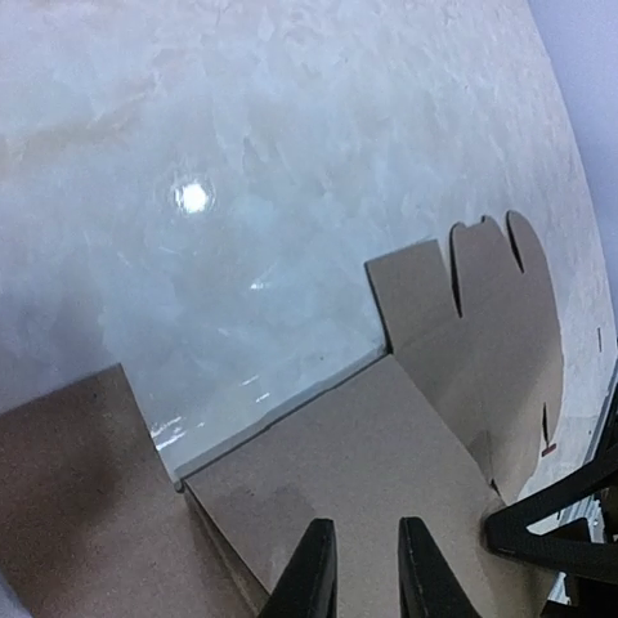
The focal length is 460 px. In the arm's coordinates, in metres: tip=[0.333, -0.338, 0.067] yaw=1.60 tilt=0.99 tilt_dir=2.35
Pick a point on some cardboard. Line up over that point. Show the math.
Cardboard: pixel (478, 341)
Going straight down, the gripper lands at: (235, 494)
Offset right in the picture ≈ 0.160 m
Offset up in the picture ≈ 0.055 m
Picture right, in the arm's axes = (cos(yaw), sin(yaw)) = (cos(1.60), sin(1.60)) = (-0.029, 1.000)
Picture up, in the arm's axes = (-sin(yaw), cos(yaw)) = (-1.000, -0.029)
Move = offset right · picture right + offset up · picture up = 0.160 · (-0.029, 1.000) + 0.055 · (-1.000, -0.029) = (-0.060, 0.158) m
New position = tip + move = (0.333, -0.338) + (-0.060, 0.158) = (0.273, -0.180) m
Distance to move = √((-0.060)² + 0.158²) = 0.169 m
Lined up already (within 0.02 m)? 0.169 ≥ 0.02, so no
